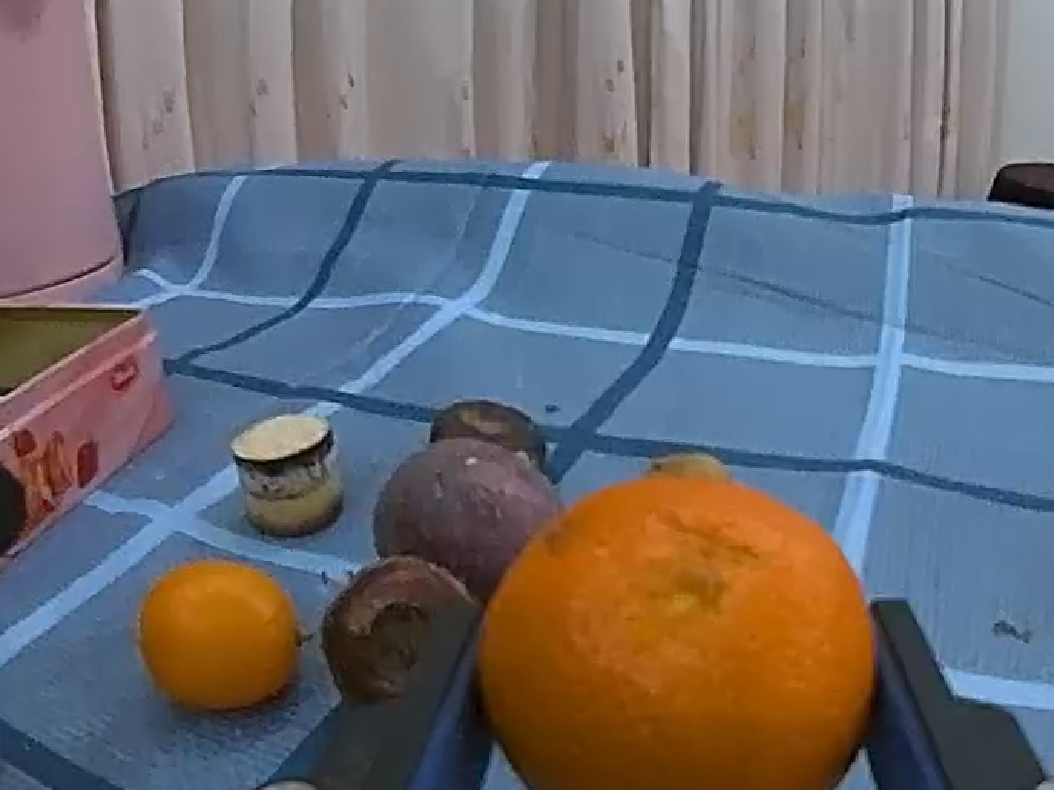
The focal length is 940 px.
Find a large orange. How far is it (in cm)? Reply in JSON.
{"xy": [677, 657], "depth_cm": 9.1}
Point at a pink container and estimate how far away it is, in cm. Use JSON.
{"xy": [11, 131], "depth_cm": 44.6}
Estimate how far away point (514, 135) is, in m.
1.494
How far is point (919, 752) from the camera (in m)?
0.084
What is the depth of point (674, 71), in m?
1.626
